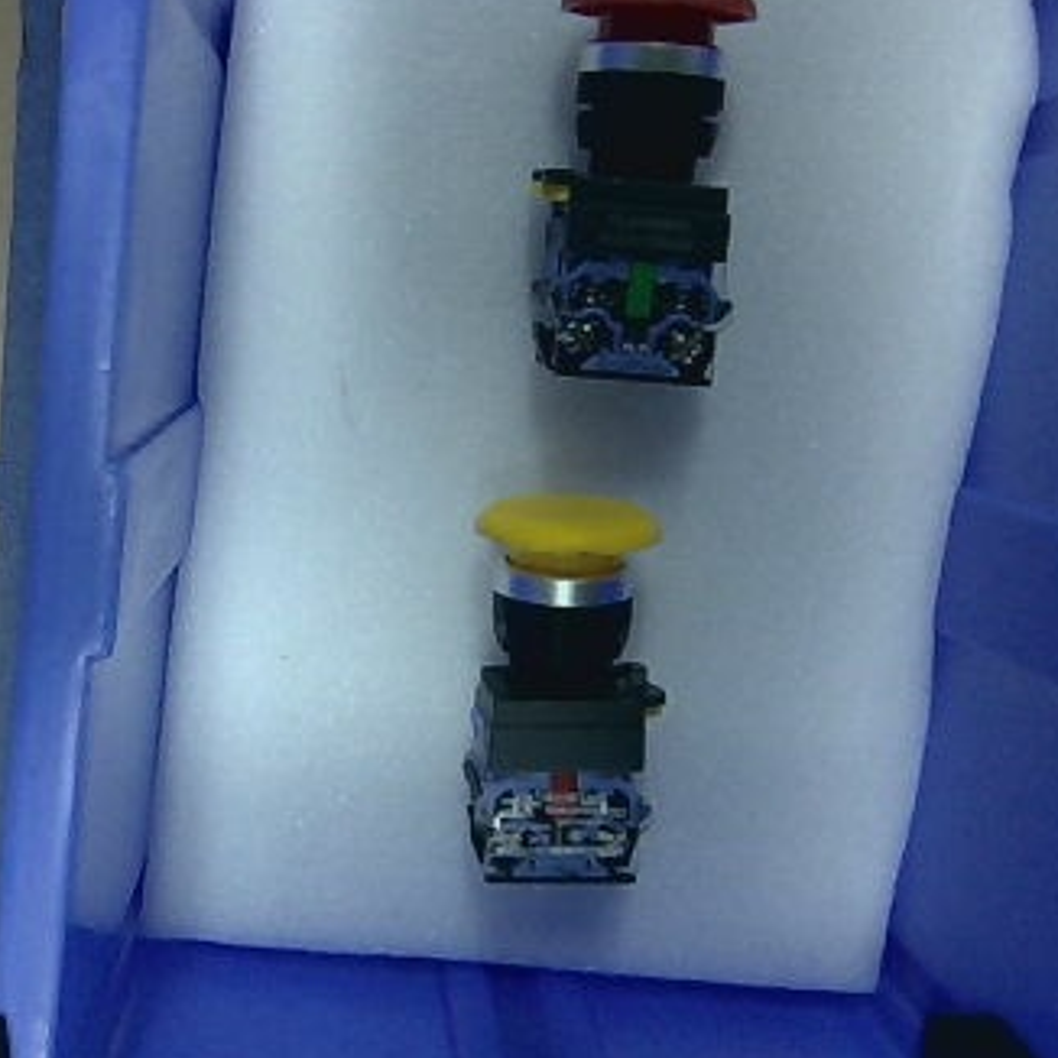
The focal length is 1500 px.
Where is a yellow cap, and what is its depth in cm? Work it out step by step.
Position in the image: (553, 533)
Edge pixels: (481, 535), (660, 535)
Size in pixels = 660 - 481 = 179 px
Actual size ~ 3.6 cm
Depth = focal length * actual size / size in pixels = 1500 * 3.6 / 179 = 30.2 cm
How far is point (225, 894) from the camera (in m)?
0.344
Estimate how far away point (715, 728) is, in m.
0.341
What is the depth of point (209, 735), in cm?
33.8
